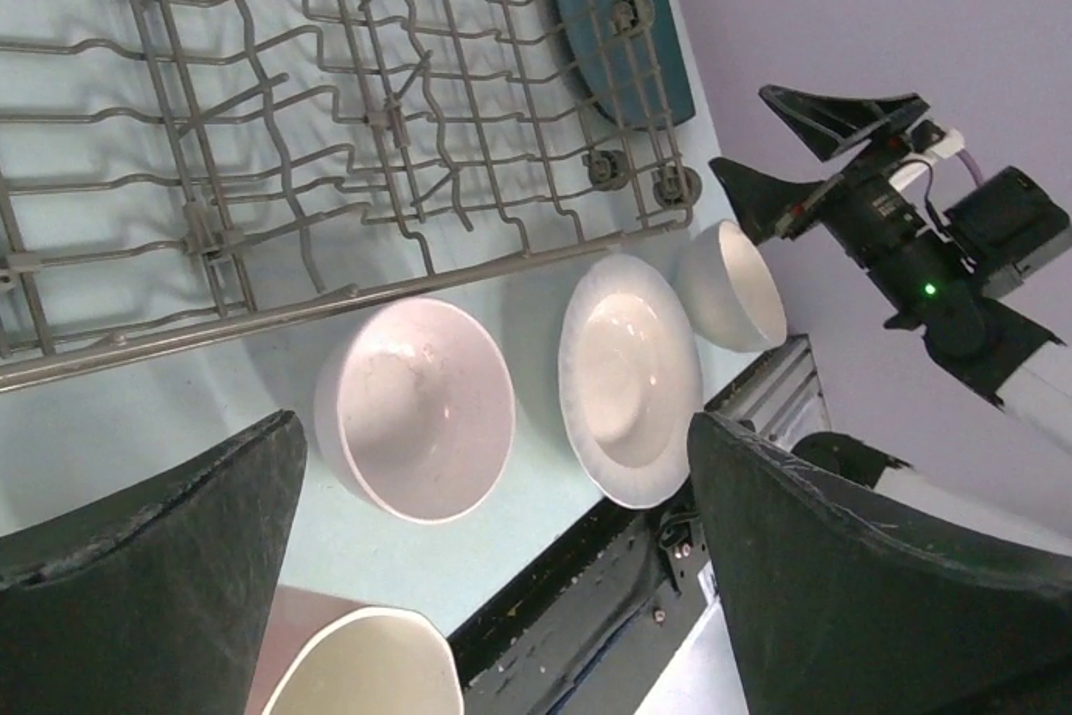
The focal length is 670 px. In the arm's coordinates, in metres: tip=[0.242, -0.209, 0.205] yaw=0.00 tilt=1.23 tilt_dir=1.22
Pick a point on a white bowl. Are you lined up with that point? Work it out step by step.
White bowl: pixel (415, 389)
Spot straight below the gripper: (176, 454)
Error right in the image ≈ 0.122 m
Error up in the image ≈ 0.039 m
Image right, in the arm's axes = (cos(yaw), sin(yaw)) = (cos(0.00), sin(0.00)) = (1.000, 0.000)
Image up, in the arm's axes = (-sin(yaw), cos(yaw)) = (0.000, 1.000)
Move = error right * image right + error up * image up = 0.122 * (1.000, 0.000) + 0.039 * (0.000, 1.000) = (0.122, 0.039) m
New position = tip + move = (0.242, -0.209) + (0.122, 0.039) = (0.364, -0.170) m
Distance to move = sqrt(0.122^2 + 0.039^2) = 0.128 m
Lined up (within 0.02 m)? 0.128 >= 0.02, so no
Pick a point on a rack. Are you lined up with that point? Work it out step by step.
Rack: pixel (140, 140)
Spot straight below the gripper: (176, 454)
Error right in the image ≈ -0.029 m
Error up in the image ≈ 0.135 m
Image right, in the arm's axes = (cos(yaw), sin(yaw)) = (cos(0.00), sin(0.00)) = (1.000, 0.000)
Image up, in the arm's axes = (-sin(yaw), cos(yaw)) = (0.000, 1.000)
Move = error right * image right + error up * image up = -0.029 * (1.000, 0.000) + 0.135 * (0.000, 1.000) = (-0.029, 0.135) m
New position = tip + move = (0.242, -0.209) + (-0.029, 0.135) = (0.213, -0.074) m
Distance to move = sqrt((-0.029)^2 + 0.135^2) = 0.138 m
Lined up (within 0.02 m)? 0.138 >= 0.02, so no
